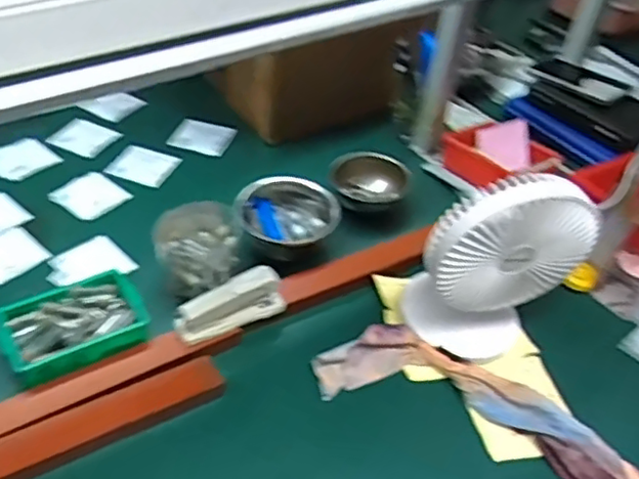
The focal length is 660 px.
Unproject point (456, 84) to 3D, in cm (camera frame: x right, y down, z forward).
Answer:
(23.4, -26.8, 118.8)

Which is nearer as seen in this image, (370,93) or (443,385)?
(443,385)

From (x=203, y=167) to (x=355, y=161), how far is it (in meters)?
0.238

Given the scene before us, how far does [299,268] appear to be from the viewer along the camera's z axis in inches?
32.02

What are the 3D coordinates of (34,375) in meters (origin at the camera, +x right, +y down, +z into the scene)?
(-0.292, 0.139, 0.639)

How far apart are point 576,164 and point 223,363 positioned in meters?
0.625

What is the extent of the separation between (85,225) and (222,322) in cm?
28.8

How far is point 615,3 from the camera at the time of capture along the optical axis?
1263mm

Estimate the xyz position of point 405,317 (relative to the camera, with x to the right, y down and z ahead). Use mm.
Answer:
(98, 92, 776)

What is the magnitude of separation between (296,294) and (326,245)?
97 mm

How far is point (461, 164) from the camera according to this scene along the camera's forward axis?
984 millimetres

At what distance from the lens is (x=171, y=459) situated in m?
0.694

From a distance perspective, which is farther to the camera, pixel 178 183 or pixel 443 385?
pixel 178 183

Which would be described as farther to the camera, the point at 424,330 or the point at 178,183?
the point at 178,183

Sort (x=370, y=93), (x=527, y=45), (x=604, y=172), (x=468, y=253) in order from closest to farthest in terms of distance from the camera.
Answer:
(x=468, y=253) < (x=604, y=172) < (x=370, y=93) < (x=527, y=45)

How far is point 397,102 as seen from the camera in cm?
104.4

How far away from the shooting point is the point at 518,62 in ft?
3.900

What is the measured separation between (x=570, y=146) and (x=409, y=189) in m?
0.288

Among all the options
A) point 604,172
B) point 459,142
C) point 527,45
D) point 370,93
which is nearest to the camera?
point 604,172

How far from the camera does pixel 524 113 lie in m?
1.100

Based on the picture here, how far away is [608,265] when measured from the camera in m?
0.826

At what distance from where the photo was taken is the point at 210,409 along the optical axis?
26.81 inches

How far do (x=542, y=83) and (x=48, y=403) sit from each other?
2.823ft
